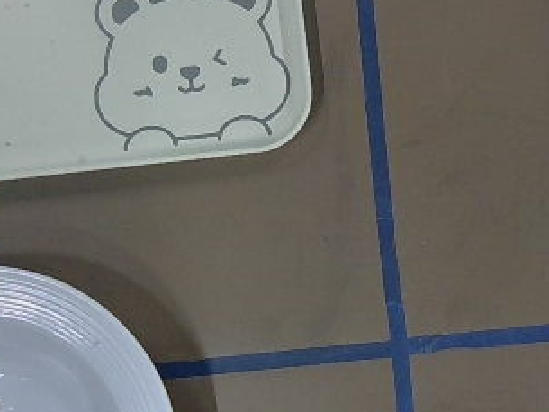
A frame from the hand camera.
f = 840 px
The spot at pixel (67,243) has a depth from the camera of 20.1 inches.
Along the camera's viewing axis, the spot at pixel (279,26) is 19.7 inches out.
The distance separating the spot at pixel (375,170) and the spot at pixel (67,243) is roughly 7.4 inches.
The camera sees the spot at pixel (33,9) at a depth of 20.3 inches.
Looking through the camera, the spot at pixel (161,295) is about 19.9 inches away.
